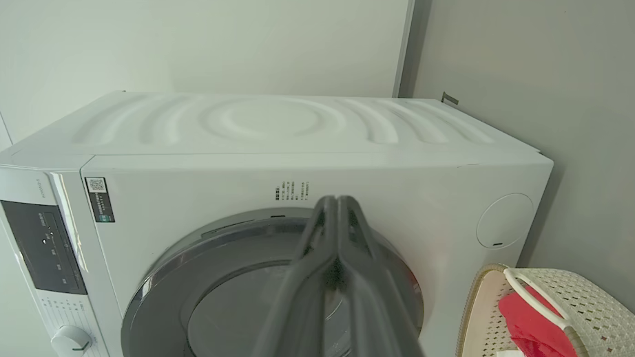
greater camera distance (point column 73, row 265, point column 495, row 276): point column 495, row 276
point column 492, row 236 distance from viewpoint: 42.7 centimeters
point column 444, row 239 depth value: 41.2 centimeters
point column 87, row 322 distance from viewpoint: 39.2 centimeters
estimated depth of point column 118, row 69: 72.0 centimeters
